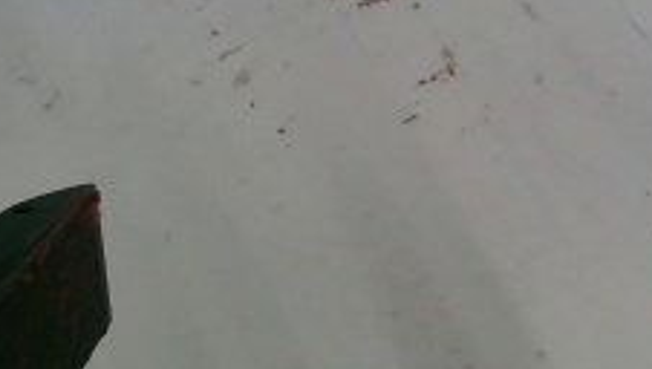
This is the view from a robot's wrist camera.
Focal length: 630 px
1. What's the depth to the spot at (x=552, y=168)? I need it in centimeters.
22.8 centimeters
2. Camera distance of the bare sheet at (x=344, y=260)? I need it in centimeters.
23.6 centimeters
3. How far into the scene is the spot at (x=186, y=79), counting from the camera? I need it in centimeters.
25.6 centimeters
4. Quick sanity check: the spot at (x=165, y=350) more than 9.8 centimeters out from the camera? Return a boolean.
true
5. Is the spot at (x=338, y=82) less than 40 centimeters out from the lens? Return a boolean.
true
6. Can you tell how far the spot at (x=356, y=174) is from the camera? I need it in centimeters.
23.9 centimeters
